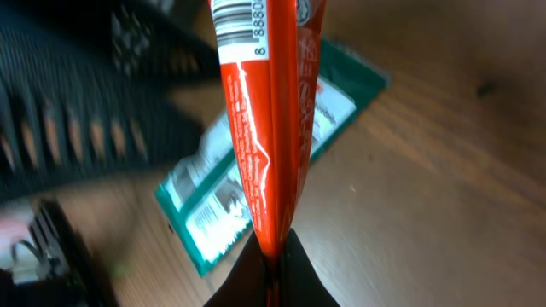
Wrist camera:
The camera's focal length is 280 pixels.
what depth is the surface at (x=486, y=194) at
Measure in cm. -> 22.3
The surface at (x=179, y=269) to the surface at (x=532, y=53), how far (cm)? -> 42.6
what is distance of the surface at (x=504, y=218) to the camera
Measure in cm. -> 21.5
depth check: the surface at (x=391, y=249) beyond the surface at (x=179, y=269)? (yes/no) -> no
I'd like the distance from the camera to the surface at (x=532, y=53). Measure in cm. -> 23.1
